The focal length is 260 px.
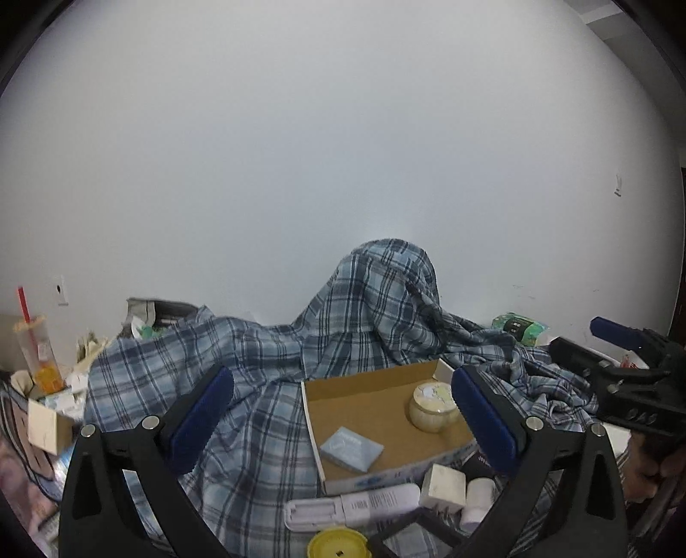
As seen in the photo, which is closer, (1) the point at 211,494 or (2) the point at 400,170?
(1) the point at 211,494

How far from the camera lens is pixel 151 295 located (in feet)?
1.666

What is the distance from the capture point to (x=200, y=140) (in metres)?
0.438

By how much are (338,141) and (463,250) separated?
37.5 centimetres

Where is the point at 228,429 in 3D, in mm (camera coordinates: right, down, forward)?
(-154, 189, 296)

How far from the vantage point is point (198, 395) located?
0.257ft

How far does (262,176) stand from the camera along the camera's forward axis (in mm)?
483

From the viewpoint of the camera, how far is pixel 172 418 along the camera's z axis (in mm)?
64

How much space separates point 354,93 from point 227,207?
36.5 centimetres

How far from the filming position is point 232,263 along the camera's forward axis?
0.520 metres

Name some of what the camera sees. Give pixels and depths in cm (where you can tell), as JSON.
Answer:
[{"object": "flat pale-blue packet", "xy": [352, 449], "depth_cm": 26.9}, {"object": "white charger block", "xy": [443, 486], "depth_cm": 19.8}, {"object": "yellow lid", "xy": [339, 544]}, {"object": "shallow cardboard box", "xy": [313, 425]}, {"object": "white tube", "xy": [479, 495], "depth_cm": 17.6}, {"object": "round cream tin", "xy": [432, 407], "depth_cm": 30.2}]

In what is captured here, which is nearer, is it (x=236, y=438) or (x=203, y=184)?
(x=236, y=438)

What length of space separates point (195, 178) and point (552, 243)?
965mm

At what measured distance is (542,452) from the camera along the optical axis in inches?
1.81

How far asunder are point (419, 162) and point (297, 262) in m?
0.342

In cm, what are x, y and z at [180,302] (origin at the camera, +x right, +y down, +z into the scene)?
(-33.9, 2.8, 47.7)

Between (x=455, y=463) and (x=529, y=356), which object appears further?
(x=529, y=356)

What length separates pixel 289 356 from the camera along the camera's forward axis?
0.433 metres
